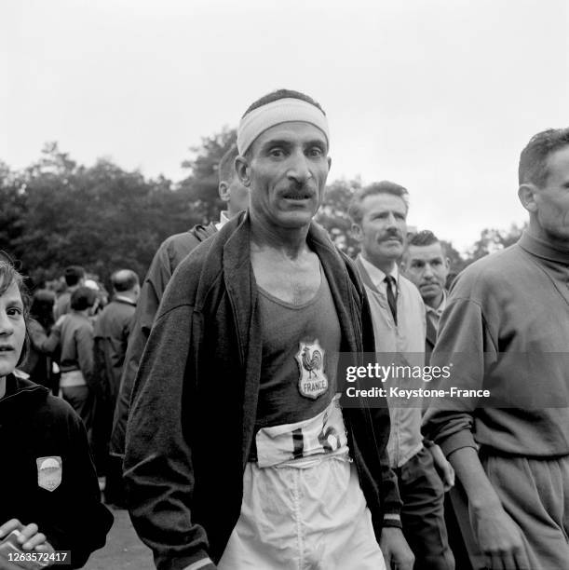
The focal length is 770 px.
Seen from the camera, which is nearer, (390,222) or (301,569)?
(301,569)

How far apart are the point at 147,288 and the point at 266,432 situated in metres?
1.77

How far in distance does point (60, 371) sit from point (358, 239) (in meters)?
4.85

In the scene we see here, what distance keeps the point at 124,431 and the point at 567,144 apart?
106 inches

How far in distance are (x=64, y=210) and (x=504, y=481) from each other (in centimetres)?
5317

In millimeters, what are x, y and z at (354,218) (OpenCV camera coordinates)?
(477, -454, 5242)

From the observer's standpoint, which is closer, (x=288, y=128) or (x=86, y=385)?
(x=288, y=128)

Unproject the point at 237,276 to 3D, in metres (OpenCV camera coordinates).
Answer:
(-0.15, -0.03, 2.49)

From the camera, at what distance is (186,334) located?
7.82 ft

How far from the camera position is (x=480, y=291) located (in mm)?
3176

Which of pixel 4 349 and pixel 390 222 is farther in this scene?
pixel 390 222

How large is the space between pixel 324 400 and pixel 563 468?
3.65 ft

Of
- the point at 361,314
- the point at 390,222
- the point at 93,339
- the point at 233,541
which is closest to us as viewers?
the point at 233,541

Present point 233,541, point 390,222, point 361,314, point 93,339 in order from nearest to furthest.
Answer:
point 233,541
point 361,314
point 390,222
point 93,339

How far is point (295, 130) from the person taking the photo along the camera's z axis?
2613 mm

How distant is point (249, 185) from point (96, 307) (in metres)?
7.82

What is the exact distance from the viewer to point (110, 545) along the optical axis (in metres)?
6.50

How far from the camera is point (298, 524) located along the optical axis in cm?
238

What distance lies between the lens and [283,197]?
8.53ft

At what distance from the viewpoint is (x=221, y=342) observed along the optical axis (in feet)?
7.98

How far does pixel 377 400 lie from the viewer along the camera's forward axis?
9.35ft

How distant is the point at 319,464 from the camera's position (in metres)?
2.48

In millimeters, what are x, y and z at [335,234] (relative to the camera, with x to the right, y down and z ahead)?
(4776, -4732, 71625)
